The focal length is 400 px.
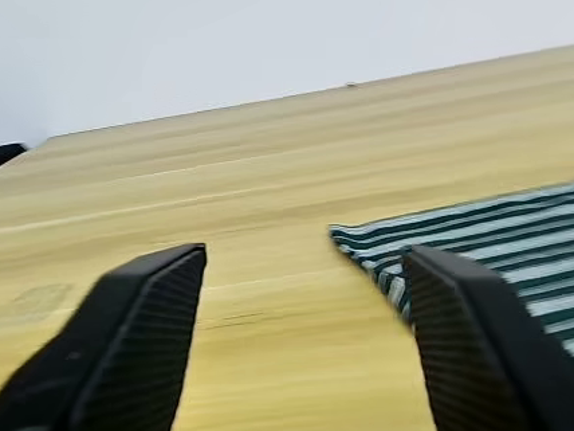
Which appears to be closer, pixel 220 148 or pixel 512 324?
pixel 512 324

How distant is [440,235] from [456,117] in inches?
12.98

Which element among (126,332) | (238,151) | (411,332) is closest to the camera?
(126,332)

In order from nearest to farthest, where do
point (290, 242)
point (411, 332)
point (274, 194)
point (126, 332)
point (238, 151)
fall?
point (126, 332), point (411, 332), point (290, 242), point (274, 194), point (238, 151)

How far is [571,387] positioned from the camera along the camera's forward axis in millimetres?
54

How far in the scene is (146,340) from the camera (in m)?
0.067

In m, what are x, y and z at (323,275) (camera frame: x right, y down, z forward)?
(0.030, 0.050, 0.333)

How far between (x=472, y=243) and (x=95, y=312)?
12.60 inches

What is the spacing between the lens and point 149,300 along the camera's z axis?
0.069m

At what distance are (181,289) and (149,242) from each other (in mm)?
368

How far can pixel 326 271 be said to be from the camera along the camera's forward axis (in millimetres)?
338

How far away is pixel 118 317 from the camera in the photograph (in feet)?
0.208

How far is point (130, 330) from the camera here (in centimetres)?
6.3

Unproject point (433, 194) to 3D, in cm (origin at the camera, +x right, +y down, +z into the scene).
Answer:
(15.2, -2.2, 41.8)

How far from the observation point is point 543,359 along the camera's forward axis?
58 millimetres

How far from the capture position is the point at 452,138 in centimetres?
53.5

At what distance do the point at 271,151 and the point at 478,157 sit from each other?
0.284 m

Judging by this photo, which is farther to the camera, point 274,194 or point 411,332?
point 274,194

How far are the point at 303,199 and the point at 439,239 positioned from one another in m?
0.162

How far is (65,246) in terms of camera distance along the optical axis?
1.474 feet

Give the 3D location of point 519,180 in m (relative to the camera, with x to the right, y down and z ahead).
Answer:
(0.235, -0.035, 0.409)

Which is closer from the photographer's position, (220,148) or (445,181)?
(445,181)

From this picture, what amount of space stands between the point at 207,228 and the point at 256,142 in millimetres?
259
